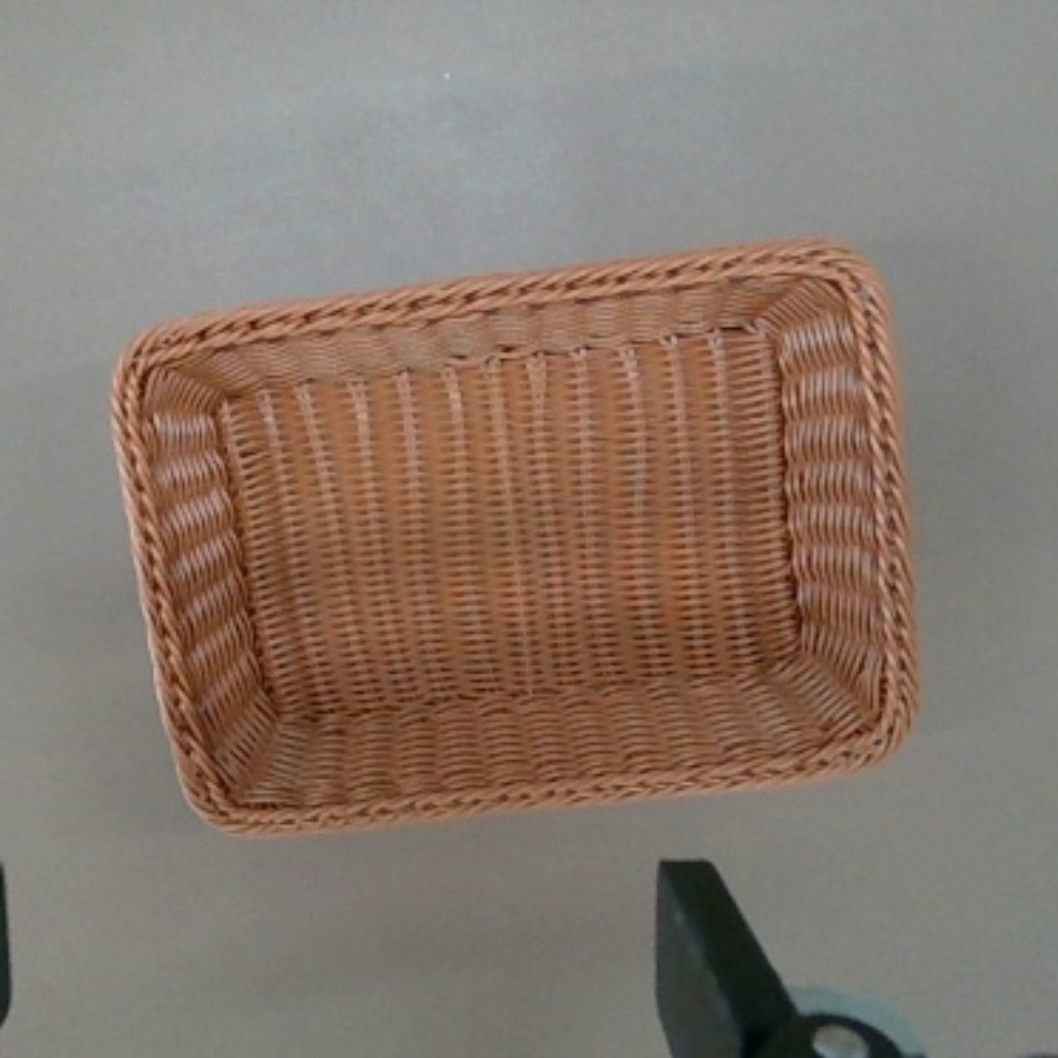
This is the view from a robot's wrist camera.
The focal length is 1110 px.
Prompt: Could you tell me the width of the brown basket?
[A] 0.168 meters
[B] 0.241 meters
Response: [B]

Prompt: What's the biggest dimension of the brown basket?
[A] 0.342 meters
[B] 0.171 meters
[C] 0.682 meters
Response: [A]

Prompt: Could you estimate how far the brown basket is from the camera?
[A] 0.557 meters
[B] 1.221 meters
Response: [A]

